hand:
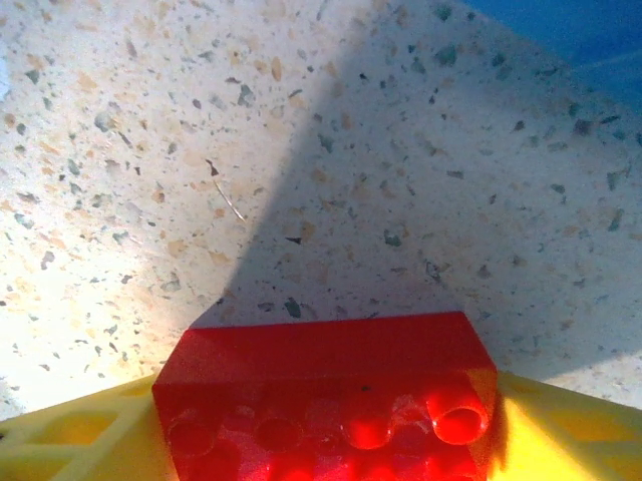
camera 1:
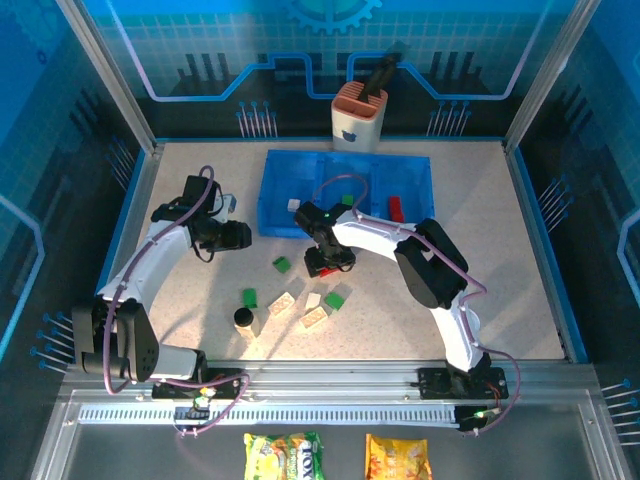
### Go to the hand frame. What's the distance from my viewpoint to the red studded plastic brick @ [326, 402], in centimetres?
7.2 cm

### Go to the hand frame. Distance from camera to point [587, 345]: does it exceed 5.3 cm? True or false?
True

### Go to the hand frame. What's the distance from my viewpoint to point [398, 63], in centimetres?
6.9 cm

